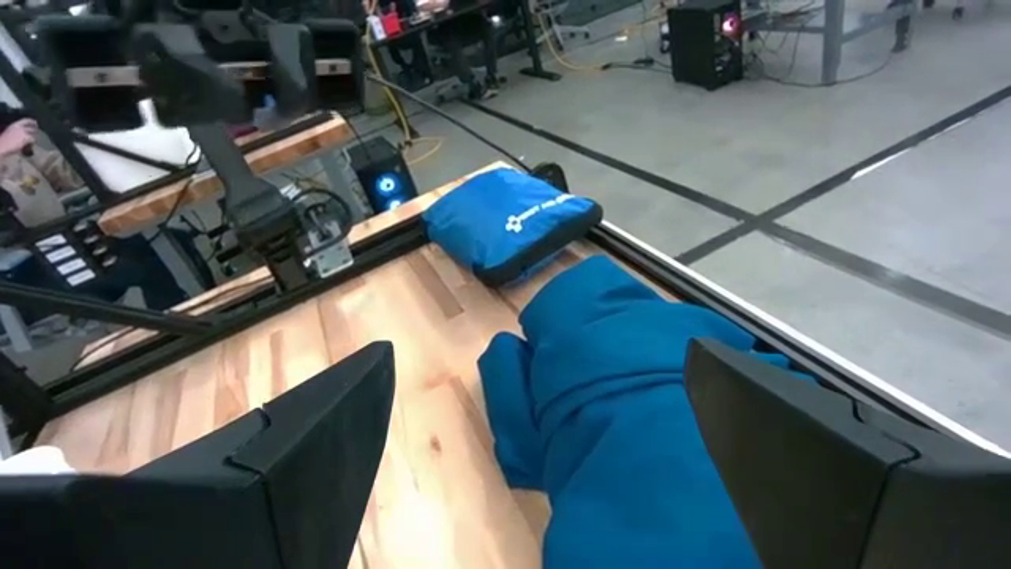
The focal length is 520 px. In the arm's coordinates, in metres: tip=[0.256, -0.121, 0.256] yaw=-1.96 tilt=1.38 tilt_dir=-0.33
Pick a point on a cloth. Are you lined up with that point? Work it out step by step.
Cloth: at (597, 440)
Spot straight below the gripper: below the image
Offset right in the image: about -0.008 m
Offset up in the image: about 0.144 m
Image right, in the arm's axes = (cos(yaw), sin(yaw)) = (cos(-1.96), sin(-1.96)) = (-0.379, -0.925)
Image up, in the arm's axes = (-sin(yaw), cos(yaw)) = (0.925, -0.379)
Move = offset right * image right + offset up * image up = -0.008 * (-0.379, -0.925) + 0.144 * (0.925, -0.379) = (0.136, -0.047) m
New position = tip + move = (0.256, -0.121) + (0.136, -0.047) = (0.392, -0.168) m
Distance to move = sqrt(0.136^2 + (-0.047)^2) = 0.144 m
Lined up (within 0.02 m)? 0.144 >= 0.02, so no
